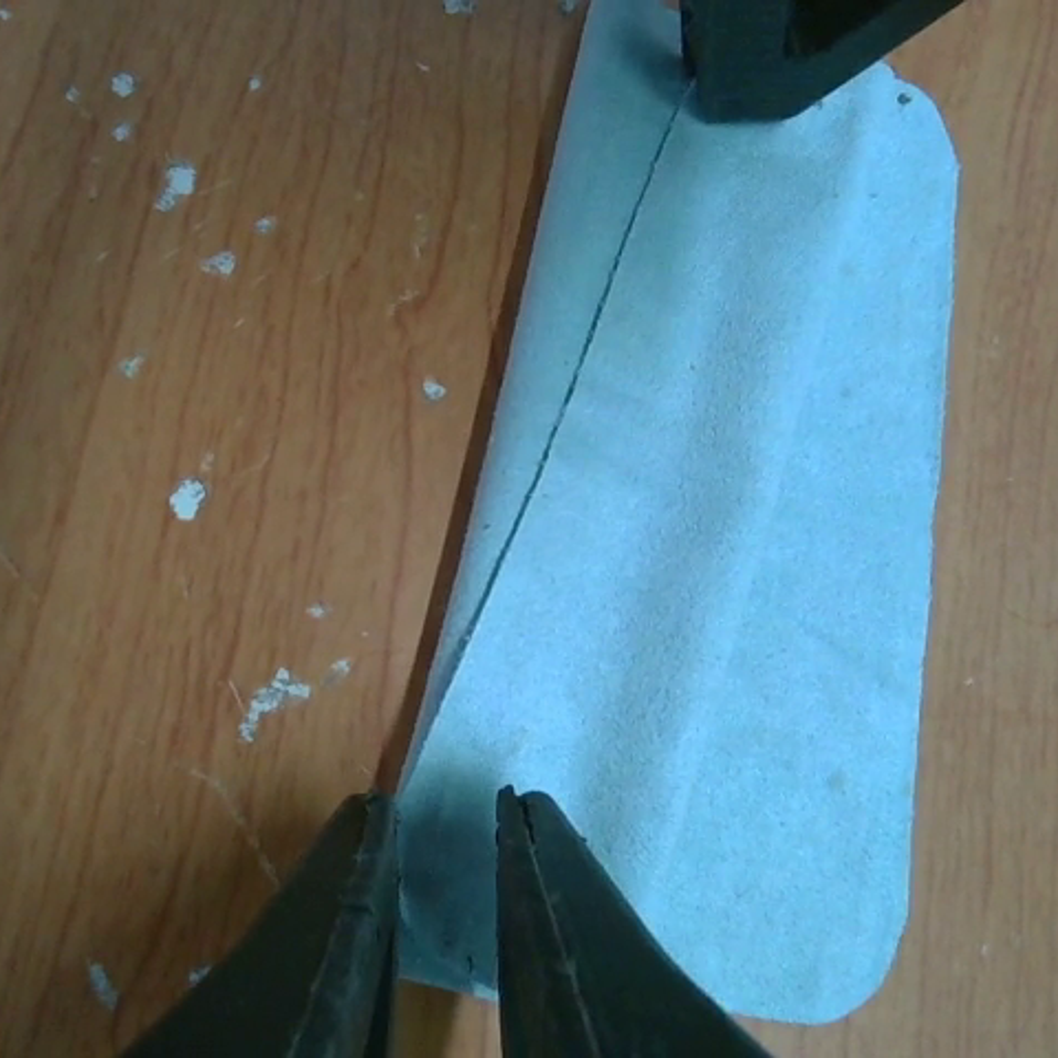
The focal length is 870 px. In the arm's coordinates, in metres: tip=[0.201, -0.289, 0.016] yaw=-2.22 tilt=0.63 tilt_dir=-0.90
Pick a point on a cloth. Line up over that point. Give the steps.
Cloth: pixel (686, 629)
Going straight down, the gripper lands at: (442, 841)
Gap right in the image: about 0.031 m
Gap up in the image: about 0.025 m
Image right, in the arm's axes = (cos(yaw), sin(yaw)) = (cos(-2.22), sin(-2.22)) = (-0.605, -0.797)
Image up, in the arm's axes = (-sin(yaw), cos(yaw)) = (0.797, -0.605)
Move = gap right * image right + gap up * image up = 0.031 * (-0.605, -0.797) + 0.025 * (0.797, -0.605) = (0.001, -0.040) m
New position = tip + move = (0.201, -0.289) + (0.001, -0.040) = (0.202, -0.329) m
Distance to move = sqrt(0.001^2 + (-0.040)^2) = 0.040 m
Lined up before the move (within 0.02 m)? 0.040 >= 0.02, so no
